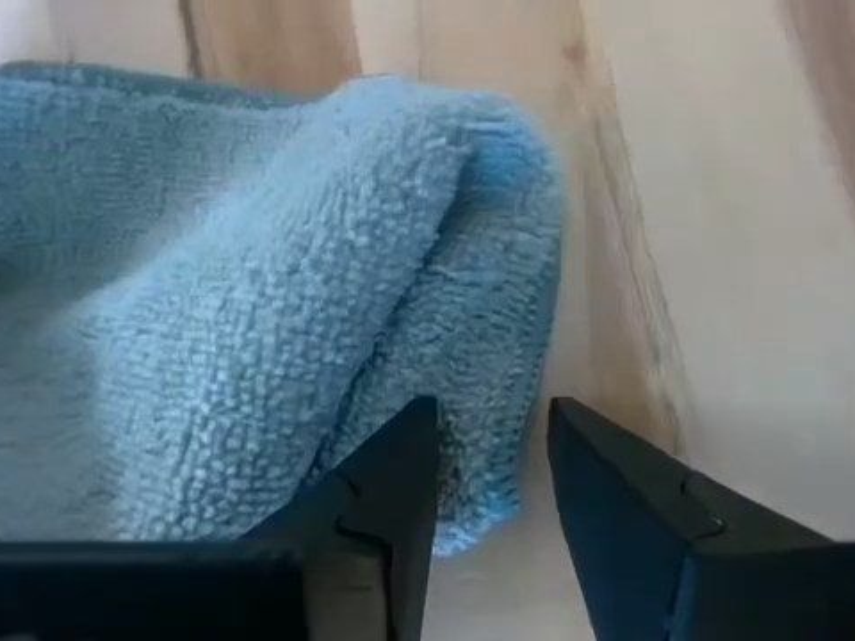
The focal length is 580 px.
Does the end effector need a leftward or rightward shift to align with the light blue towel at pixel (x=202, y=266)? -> Looks like left.
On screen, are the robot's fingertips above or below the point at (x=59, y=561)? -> The robot's fingertips appear above the point at (x=59, y=561) in the frame.
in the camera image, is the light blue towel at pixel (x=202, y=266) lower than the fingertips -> No.
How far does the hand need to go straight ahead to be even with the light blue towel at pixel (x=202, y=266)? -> About 8mm, forward only.
